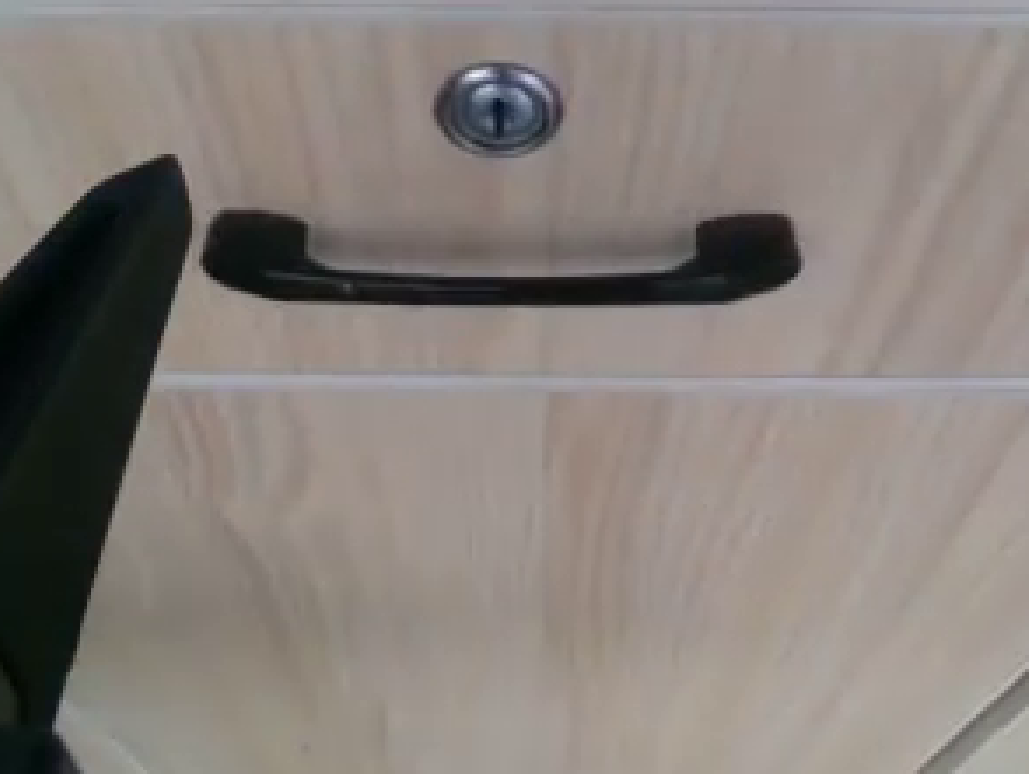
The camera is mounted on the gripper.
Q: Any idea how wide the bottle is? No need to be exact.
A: no bottle in this image
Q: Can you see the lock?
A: yes
